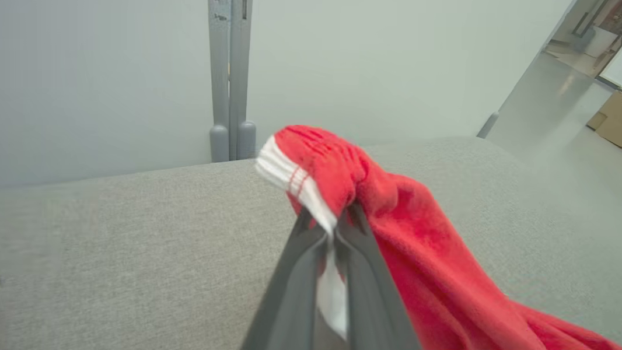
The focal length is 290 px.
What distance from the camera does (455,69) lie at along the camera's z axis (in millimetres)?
812

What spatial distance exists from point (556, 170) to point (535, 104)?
0.901 m

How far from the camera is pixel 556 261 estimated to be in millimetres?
366

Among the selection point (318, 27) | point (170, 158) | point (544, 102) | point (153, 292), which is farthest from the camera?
point (544, 102)

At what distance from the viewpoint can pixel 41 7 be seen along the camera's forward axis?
1.318ft

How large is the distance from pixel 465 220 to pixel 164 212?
1.249 feet

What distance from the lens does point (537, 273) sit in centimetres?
34.2

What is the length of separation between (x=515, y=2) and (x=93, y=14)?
947 millimetres

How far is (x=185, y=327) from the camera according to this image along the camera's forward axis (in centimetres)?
23.1

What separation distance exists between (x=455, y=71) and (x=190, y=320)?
2.920 ft

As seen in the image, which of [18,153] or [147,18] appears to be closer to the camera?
[147,18]

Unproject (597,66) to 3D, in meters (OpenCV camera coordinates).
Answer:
(3.364, -1.275, 3.093)

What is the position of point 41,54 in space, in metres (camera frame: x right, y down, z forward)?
(-0.420, -0.188, 0.440)

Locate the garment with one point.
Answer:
(416, 256)

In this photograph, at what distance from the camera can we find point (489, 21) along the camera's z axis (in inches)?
28.96

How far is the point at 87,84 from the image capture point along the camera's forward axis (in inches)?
19.47

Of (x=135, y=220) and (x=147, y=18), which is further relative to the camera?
(x=147, y=18)

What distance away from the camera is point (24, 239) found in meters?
0.263
